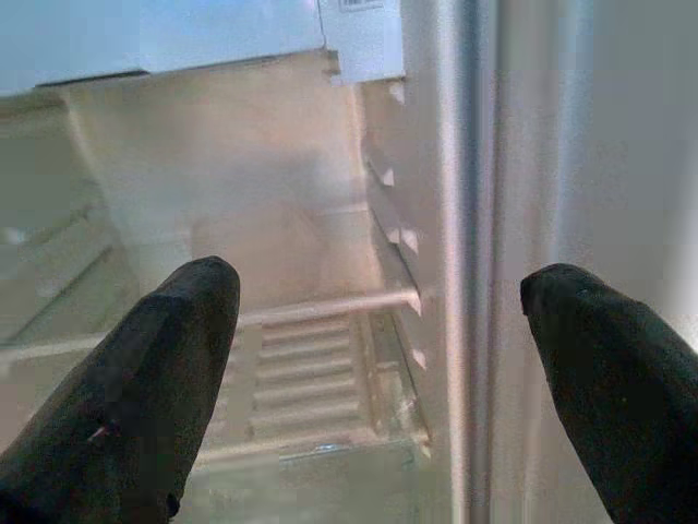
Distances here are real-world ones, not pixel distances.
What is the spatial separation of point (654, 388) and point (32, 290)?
0.491m

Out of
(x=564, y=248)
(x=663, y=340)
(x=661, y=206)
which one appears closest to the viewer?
(x=663, y=340)

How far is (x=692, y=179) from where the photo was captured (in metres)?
0.118

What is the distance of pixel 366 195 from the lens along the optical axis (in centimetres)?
55.4

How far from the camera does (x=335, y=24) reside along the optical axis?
0.258 m

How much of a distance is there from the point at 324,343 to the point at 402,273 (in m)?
0.238

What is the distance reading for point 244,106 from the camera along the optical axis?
19.91 inches

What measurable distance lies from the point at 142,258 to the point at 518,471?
1.611 ft

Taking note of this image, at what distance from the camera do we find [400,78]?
0.900 ft

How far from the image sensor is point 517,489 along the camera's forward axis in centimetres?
27.3

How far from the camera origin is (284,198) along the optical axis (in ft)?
1.818

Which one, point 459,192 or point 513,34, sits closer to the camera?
point 513,34

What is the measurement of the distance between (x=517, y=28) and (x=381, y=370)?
40.4 centimetres

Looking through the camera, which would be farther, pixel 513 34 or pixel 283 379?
pixel 283 379

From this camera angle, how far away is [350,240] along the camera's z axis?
588 millimetres

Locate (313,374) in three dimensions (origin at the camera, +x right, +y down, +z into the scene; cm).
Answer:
(-4.0, 13.5, 51.3)

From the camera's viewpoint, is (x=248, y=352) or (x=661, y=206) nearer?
(x=661, y=206)

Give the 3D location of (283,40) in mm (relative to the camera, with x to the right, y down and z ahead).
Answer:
(-39, -129, 261)

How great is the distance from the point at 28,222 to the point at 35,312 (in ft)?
0.292

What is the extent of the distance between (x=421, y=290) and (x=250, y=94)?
0.323 metres

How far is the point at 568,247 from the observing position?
181mm

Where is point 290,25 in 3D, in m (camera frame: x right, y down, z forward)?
(-0.034, -0.136, 0.257)

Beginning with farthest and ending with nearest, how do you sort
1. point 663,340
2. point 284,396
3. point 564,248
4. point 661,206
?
point 284,396
point 564,248
point 661,206
point 663,340
